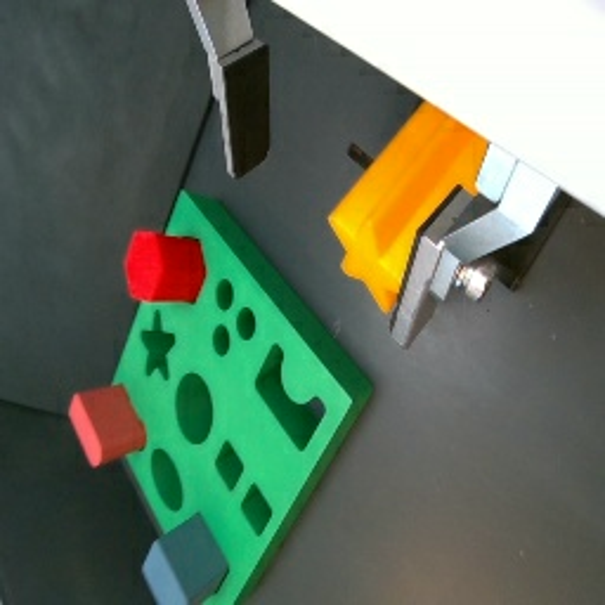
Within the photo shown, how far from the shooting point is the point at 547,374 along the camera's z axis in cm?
25.3

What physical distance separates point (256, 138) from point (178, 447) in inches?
11.27

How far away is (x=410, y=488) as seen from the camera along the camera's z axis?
0.991 ft

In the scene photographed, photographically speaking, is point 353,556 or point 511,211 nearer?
point 511,211

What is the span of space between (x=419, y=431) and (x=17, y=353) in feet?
1.589

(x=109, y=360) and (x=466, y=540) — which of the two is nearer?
(x=466, y=540)

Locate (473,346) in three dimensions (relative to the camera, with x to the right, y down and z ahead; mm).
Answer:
(134, 23, 277)

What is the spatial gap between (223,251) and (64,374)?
302mm

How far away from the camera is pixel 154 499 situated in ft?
1.292

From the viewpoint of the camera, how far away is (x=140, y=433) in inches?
15.62

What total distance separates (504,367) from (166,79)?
0.379 m

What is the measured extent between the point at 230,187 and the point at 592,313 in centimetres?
32.5

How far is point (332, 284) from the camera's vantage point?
0.338m

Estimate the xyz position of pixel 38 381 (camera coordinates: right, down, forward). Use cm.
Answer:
(-33.9, 7.6, 48.5)

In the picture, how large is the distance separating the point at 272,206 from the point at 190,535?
246 millimetres

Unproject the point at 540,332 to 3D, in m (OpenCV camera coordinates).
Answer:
(0.170, 0.014, 0.255)

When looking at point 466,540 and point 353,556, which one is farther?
point 353,556

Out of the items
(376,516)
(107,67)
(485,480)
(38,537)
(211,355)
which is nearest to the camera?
(485,480)

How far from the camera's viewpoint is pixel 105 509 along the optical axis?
0.462 meters

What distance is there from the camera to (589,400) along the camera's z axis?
0.241 metres

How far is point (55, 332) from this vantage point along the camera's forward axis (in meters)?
0.466

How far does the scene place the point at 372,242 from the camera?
0.601 feet

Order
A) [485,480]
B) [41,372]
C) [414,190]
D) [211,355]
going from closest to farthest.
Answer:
1. [414,190]
2. [485,480]
3. [211,355]
4. [41,372]
